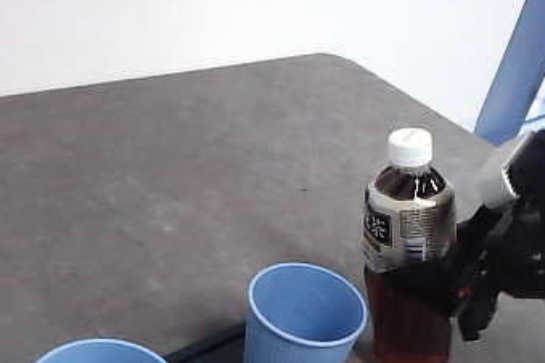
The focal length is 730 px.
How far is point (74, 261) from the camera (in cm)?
64.7
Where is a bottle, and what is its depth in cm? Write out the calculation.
Location: (409, 201)
Opposite edges: (365, 255), (442, 255)
Apparent size = 442 - 365 = 77 px
True size: about 5.9 cm
Depth = focal length * true size / apparent size = 730 * 5.9 / 77 = 55.9 cm
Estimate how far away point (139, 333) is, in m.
0.597
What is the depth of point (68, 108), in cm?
85.1
